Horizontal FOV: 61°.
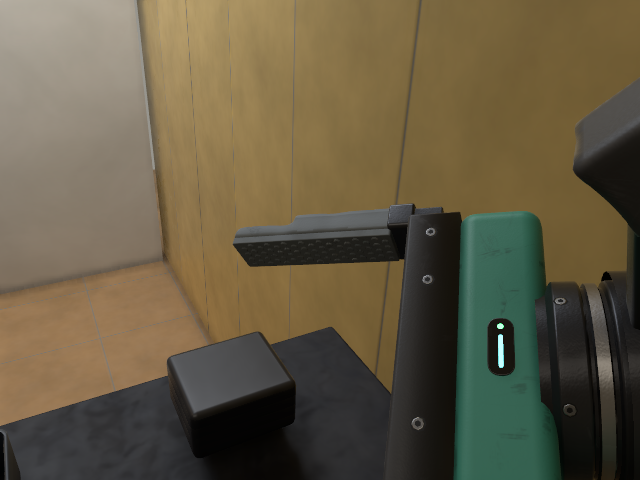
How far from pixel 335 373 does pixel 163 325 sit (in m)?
1.357

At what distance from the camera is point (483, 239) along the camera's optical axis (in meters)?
0.191

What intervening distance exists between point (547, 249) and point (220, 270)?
111.9 centimetres

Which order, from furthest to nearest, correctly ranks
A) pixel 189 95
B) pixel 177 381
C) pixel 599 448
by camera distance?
pixel 189 95
pixel 177 381
pixel 599 448

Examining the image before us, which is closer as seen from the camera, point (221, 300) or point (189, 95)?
point (189, 95)

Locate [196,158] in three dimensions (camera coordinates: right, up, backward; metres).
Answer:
(-0.340, 0.224, -1.490)

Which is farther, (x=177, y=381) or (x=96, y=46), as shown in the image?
(x=96, y=46)

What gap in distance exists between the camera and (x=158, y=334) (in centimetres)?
176.0

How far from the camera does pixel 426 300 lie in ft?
0.607

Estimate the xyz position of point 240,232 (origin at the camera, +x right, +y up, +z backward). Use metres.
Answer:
(-0.037, 0.003, -0.252)

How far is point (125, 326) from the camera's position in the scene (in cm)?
178.9

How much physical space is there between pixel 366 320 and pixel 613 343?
2.189ft

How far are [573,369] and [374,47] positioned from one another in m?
0.578

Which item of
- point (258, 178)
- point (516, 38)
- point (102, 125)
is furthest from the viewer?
point (102, 125)

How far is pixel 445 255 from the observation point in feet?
0.634

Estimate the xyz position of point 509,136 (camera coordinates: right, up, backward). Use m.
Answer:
(0.175, 0.096, -0.501)

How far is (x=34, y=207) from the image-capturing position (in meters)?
1.842

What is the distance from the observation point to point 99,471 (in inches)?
17.66

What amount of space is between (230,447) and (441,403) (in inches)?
14.12

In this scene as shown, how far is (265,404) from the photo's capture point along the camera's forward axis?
438 millimetres

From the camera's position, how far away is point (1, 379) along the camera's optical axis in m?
1.553

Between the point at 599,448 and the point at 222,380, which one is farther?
the point at 222,380

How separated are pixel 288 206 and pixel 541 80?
58.9 centimetres
